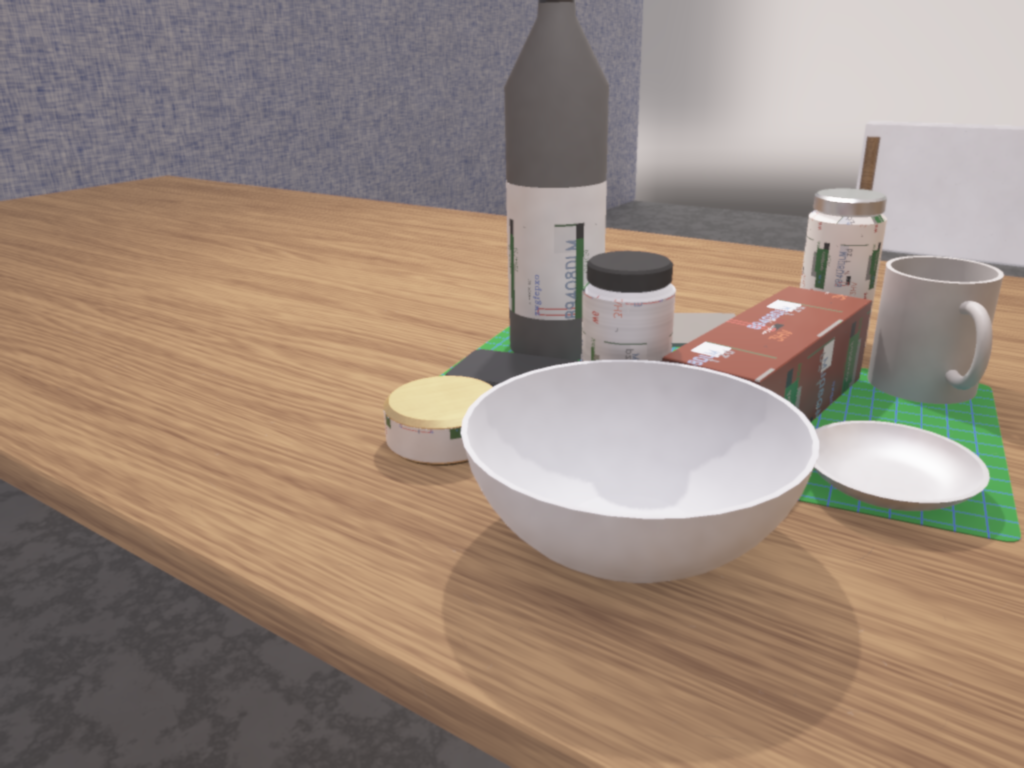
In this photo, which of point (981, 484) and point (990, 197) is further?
point (990, 197)

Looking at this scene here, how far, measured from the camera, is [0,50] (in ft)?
7.272

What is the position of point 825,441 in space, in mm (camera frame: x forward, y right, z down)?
(539, 212, 39)

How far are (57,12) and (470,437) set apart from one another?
2.528 m

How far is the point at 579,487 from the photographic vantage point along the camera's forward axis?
1.662ft

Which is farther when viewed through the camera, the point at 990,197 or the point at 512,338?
the point at 990,197

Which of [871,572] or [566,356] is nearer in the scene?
[871,572]

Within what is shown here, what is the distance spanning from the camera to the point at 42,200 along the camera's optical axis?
5.145 feet

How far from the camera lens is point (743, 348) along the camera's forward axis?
550mm

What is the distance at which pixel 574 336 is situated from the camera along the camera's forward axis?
715 mm

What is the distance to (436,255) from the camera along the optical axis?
3.605 feet

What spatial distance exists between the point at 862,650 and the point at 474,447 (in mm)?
220

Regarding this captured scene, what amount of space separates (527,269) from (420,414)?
21.0cm

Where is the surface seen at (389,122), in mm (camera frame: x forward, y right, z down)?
(3479, -534, -1140)

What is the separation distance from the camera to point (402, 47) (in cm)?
344.8

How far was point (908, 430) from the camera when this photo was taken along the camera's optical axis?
541 millimetres

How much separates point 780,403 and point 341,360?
0.418 m

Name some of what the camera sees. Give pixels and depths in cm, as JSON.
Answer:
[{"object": "bowl", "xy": [898, 465], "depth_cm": 52.9}, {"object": "jar", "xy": [845, 243], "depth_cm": 68.0}]
